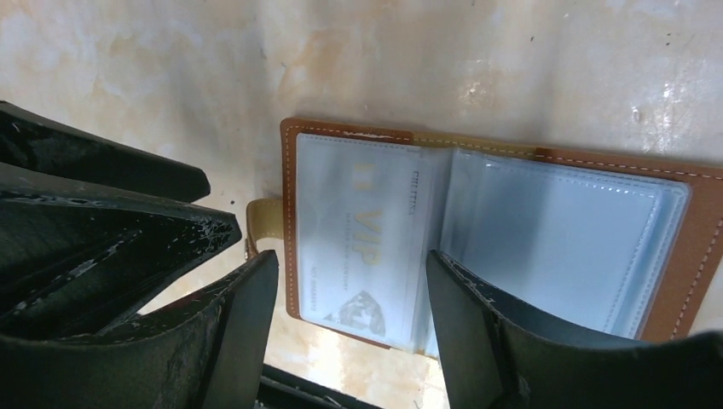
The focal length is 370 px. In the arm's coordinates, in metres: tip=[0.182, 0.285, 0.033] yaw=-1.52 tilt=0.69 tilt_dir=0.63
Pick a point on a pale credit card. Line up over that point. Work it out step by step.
Pale credit card: at (358, 247)
Spot straight below the gripper: (364, 246)
Error right in the image ≈ -0.003 m
Error up in the image ≈ -0.001 m
Image right, in the arm's axes = (cos(yaw), sin(yaw)) = (cos(-1.52), sin(-1.52)) = (0.051, -0.999)
Image up, in the arm's axes = (-sin(yaw), cos(yaw)) = (0.999, 0.051)
Move = error right × image right + error up × image up = -0.003 × (0.051, -0.999) + (-0.001) × (0.999, 0.051) = (-0.001, 0.003) m
New position = tip + move = (0.182, 0.285) + (-0.001, 0.003) = (0.181, 0.288) m
Distance to move = √((-0.001)² + 0.003²) = 0.003 m
Lined up before the move (within 0.02 m)? 0.003 < 0.02, so yes
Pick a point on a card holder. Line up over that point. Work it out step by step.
Card holder: at (701, 247)
Spot straight below the gripper: (364, 246)
Error right in the image ≈ 0.114 m
Error up in the image ≈ 0.017 m
Image right, in the arm's axes = (cos(yaw), sin(yaw)) = (cos(-1.52), sin(-1.52)) = (0.051, -0.999)
Image up, in the arm's axes = (-sin(yaw), cos(yaw)) = (0.999, 0.051)
Move = error right × image right + error up × image up = 0.114 × (0.051, -0.999) + 0.017 × (0.999, 0.051) = (0.023, -0.113) m
New position = tip + move = (0.182, 0.285) + (0.023, -0.113) = (0.205, 0.172) m
Distance to move = √(0.023² + (-0.113)²) = 0.115 m
Lined up before the move (within 0.02 m)? 0.115 ≥ 0.02, so no
